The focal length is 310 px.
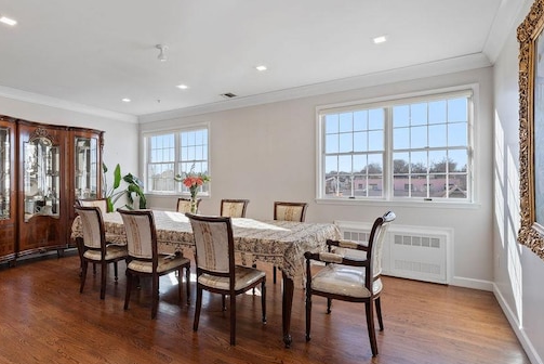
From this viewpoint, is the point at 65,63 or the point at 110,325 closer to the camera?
the point at 110,325

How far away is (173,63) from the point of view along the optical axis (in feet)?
12.5

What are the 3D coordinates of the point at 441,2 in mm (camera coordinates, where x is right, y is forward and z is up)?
(1386, 2679, 1469)

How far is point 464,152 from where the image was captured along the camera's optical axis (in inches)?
157

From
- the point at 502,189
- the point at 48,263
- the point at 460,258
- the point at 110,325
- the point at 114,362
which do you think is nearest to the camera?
the point at 114,362

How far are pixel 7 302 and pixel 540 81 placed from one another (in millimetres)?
4924

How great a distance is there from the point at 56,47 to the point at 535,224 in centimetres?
451

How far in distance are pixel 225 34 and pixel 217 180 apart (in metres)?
3.10

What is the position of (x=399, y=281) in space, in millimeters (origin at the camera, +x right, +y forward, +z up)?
(1624, 4094, -1269)

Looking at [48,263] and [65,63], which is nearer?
[65,63]

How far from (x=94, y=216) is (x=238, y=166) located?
2.74 metres

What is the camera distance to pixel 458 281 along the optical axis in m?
3.90

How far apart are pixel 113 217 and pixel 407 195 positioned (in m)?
3.86

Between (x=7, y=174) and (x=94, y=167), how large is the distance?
1343 millimetres

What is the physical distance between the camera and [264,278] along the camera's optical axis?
2824 mm

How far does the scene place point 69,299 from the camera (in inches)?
128

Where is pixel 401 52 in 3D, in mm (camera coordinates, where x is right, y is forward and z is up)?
(1465, 3677, 1468)

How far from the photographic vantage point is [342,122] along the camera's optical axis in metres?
4.75

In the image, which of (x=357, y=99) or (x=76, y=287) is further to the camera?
(x=357, y=99)

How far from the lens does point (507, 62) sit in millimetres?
3076

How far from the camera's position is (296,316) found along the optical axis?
296 cm

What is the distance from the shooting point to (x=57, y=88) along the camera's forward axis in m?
4.67

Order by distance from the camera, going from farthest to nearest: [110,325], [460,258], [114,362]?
[460,258]
[110,325]
[114,362]
